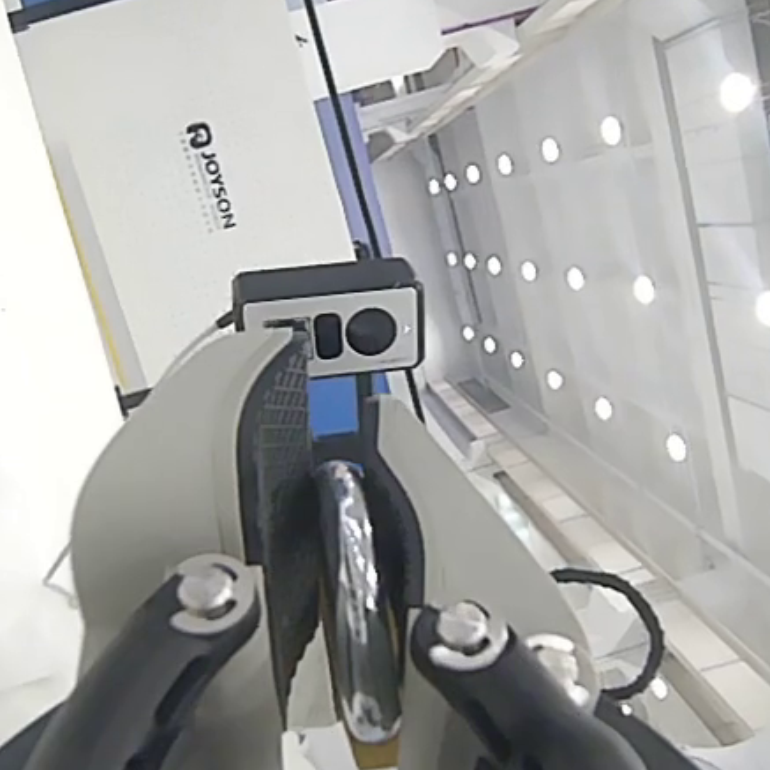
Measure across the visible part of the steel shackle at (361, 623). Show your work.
Actual span ≈ 3.6 cm
Opposite edges: (344, 463), (375, 747)
Apparent span = √((375 − 344)² + (747 − 463)²) = 286 px
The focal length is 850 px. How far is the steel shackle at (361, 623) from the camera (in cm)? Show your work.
Distance = focal length × actual span / apparent span = 850 × 3.6 / 286 = 10.7 cm
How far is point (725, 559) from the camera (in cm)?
626.2
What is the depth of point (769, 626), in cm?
586.6
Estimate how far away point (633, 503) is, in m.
7.056
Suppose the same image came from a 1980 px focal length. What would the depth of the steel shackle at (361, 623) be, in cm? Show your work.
Distance = focal length × actual span / apparent span = 1980 × 3.6 / 286 = 24.9 cm
